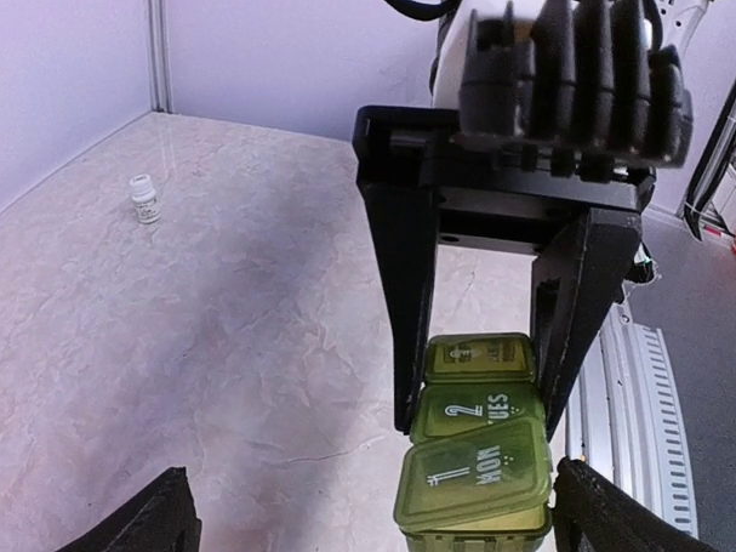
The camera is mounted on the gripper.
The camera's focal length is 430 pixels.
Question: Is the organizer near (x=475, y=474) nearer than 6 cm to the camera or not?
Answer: No.

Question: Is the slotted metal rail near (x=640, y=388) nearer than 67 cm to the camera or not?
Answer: Yes.

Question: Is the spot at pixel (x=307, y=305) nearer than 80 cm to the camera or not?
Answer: Yes.

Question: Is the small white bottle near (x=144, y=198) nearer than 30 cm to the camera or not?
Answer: No.

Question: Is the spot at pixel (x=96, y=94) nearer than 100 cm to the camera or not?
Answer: Yes.

